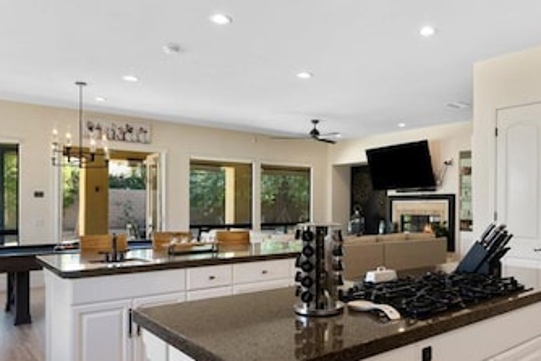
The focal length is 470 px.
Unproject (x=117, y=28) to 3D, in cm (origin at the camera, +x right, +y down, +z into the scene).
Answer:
(-123, -125, 425)

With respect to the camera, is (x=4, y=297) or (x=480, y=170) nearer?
(x=480, y=170)

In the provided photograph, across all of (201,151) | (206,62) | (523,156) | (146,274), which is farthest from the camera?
(201,151)

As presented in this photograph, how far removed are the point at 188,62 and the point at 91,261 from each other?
101 inches

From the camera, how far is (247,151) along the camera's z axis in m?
9.52

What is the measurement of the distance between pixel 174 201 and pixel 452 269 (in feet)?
21.5

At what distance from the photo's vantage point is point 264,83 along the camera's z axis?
19.4 ft

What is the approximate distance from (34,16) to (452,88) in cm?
445

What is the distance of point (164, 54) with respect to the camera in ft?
16.1

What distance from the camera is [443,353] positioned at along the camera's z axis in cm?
150

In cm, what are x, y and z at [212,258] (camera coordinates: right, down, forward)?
(-40, 57, 345)

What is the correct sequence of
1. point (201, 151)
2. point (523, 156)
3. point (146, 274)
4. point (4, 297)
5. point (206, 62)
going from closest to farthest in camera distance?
point (146, 274) < point (523, 156) < point (206, 62) < point (4, 297) < point (201, 151)

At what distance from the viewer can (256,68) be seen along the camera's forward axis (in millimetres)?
5296

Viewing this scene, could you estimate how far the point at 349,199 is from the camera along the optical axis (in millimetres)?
10758

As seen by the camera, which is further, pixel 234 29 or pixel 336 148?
pixel 336 148

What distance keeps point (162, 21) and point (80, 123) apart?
170 inches

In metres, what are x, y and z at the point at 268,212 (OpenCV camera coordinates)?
(0.00, 0.71, 10.01)

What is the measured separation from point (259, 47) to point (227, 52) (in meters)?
0.36

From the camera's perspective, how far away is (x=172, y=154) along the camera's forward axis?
8.67 meters

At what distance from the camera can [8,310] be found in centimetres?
592

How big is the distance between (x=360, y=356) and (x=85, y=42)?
14.0 feet

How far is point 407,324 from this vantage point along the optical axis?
144cm
